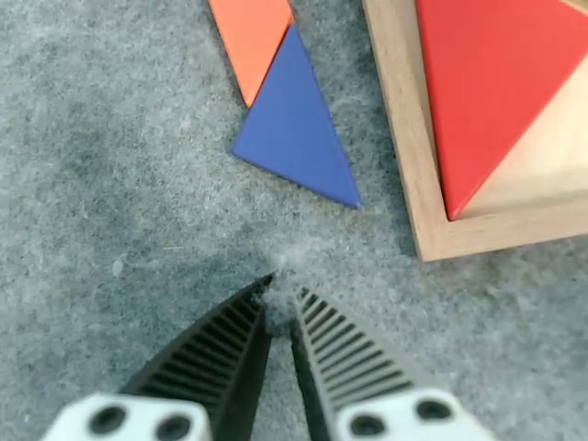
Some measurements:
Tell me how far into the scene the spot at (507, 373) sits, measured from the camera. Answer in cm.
12.4
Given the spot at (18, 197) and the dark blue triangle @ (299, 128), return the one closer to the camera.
dark blue triangle @ (299, 128)
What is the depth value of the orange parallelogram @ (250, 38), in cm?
13.9
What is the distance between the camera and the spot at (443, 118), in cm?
12.8
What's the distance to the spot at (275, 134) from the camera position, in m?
0.134
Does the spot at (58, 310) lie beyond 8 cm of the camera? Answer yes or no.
yes
